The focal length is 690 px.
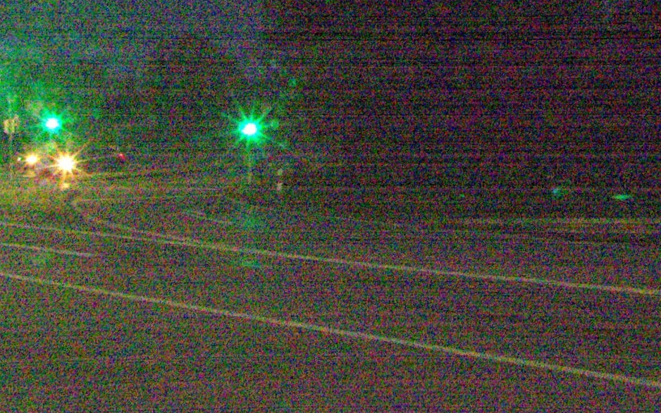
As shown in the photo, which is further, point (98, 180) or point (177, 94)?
point (177, 94)

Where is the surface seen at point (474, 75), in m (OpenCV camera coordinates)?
(4.19, -3.66, 19.60)

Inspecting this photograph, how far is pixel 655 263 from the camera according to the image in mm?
10083

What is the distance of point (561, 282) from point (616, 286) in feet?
2.19

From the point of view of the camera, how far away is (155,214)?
18193 millimetres

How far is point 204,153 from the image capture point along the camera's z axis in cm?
5914

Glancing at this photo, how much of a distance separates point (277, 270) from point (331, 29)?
18.9 m

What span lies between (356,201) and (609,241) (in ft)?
34.4

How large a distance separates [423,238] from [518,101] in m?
7.62

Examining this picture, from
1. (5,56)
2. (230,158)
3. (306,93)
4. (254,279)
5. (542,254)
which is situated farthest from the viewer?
(5,56)

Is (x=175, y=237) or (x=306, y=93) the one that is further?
(x=306, y=93)

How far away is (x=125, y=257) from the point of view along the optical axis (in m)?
10.7

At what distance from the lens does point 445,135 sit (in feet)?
68.3

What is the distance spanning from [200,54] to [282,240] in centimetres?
6157

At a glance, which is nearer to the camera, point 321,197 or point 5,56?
point 321,197

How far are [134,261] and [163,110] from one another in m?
56.3

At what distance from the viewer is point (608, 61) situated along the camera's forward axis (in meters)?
17.5

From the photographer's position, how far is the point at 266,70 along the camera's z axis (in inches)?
1000

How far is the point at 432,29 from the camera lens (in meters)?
22.4

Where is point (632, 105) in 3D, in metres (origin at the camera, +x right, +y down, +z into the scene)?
(7.99, -2.56, 17.60)

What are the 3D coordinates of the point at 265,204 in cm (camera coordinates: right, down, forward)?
(-198, -9, 2174)

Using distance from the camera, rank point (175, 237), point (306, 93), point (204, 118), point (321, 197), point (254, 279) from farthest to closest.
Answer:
point (204, 118), point (306, 93), point (321, 197), point (175, 237), point (254, 279)

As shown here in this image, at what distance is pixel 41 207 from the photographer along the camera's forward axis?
1787 centimetres
